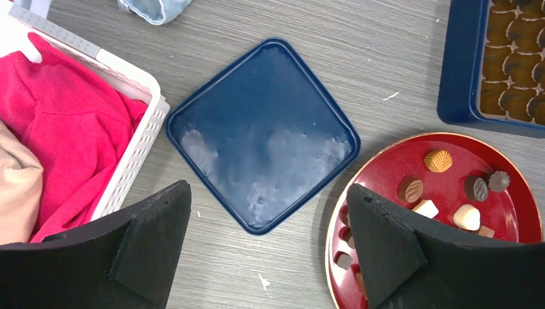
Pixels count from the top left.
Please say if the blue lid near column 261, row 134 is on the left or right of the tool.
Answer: left
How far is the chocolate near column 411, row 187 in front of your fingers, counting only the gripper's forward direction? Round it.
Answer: 12 centimetres
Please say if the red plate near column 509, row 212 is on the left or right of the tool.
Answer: right
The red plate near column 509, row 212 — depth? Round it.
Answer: 39 centimetres
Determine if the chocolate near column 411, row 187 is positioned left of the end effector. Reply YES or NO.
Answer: NO
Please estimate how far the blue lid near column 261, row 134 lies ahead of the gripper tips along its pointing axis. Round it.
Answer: 16 centimetres
